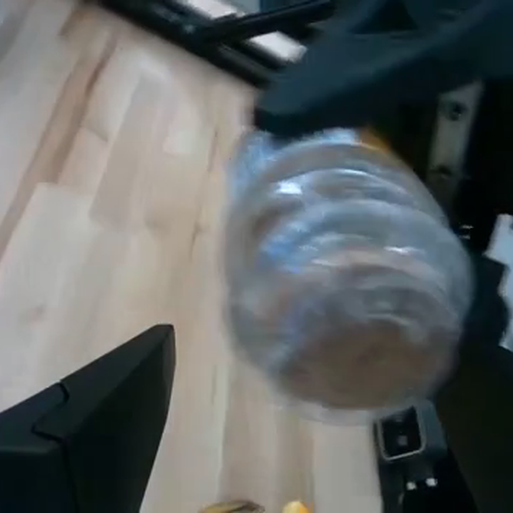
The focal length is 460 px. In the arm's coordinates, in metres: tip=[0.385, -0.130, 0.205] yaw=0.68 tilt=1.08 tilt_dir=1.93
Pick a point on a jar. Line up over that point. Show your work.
Jar: pixel (346, 278)
Where the gripper would land: (82, 496)
Gap right in the picture ≈ -0.022 m, after correcting for the viewing angle (in raw pixels, the point is right of the landing spot)
Gap up in the picture ≈ -0.014 m, after correcting for the viewing angle (in raw pixels, the point is above the landing spot)
Picture right, in the arm's axes = (cos(yaw), sin(yaw)) = (cos(0.68), sin(0.68)) = (0.778, 0.629)
Picture up, in the arm's axes = (-sin(yaw), cos(yaw)) = (-0.629, 0.778)
Move = gap right · picture right + gap up · picture up = -0.022 · (0.778, 0.629) + (-0.014) · (-0.629, 0.778) = (-0.008, -0.025) m
Target = tip + move = (0.385, -0.130) + (-0.008, -0.025) = (0.377, -0.155) m
Distance to move = √((-0.008)² + (-0.025)²) = 0.026 m
Lined up already (within 0.02 m)? 0.026 ≥ 0.02, so no
